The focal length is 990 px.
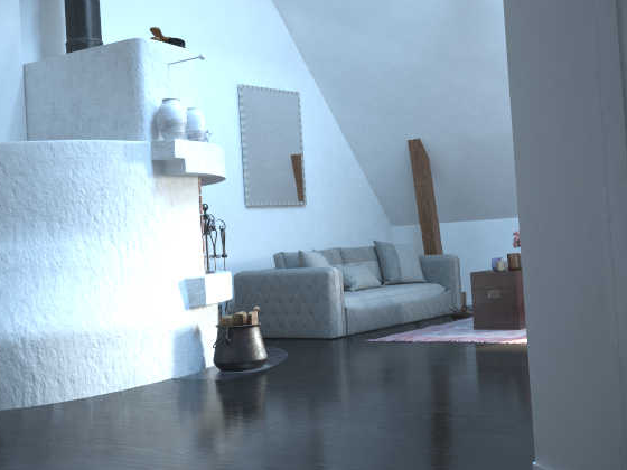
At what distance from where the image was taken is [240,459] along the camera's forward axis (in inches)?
158

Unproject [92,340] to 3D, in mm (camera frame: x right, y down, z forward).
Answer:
(-1344, 642, 6026)

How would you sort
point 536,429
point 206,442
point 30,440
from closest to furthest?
point 536,429 < point 206,442 < point 30,440

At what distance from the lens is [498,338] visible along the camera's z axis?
7.72 meters

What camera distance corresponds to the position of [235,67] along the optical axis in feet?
31.6

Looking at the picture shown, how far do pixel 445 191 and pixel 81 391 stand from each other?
601 centimetres

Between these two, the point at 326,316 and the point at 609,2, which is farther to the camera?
the point at 326,316

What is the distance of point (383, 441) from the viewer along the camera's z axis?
418cm

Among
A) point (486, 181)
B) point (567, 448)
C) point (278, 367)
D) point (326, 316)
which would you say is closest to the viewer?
point (567, 448)

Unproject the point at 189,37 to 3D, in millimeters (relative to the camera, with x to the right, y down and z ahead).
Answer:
(-1144, -1827, 9124)

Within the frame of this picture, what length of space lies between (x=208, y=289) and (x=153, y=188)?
2.64 feet

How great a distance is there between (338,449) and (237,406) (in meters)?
1.31

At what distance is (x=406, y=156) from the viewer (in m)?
10.9

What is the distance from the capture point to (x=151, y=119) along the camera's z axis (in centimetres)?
674

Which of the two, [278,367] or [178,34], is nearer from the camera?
[278,367]

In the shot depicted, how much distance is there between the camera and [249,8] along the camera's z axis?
388 inches

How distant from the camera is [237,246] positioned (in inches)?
375

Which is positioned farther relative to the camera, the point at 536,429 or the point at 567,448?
the point at 536,429

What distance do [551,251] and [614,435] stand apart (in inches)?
24.8

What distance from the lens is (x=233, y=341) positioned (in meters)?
6.78

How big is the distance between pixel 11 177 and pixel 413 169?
5508 millimetres

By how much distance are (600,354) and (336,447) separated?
5.09 feet

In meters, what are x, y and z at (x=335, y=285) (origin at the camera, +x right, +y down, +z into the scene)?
(0.19, 0.44, 8.53)
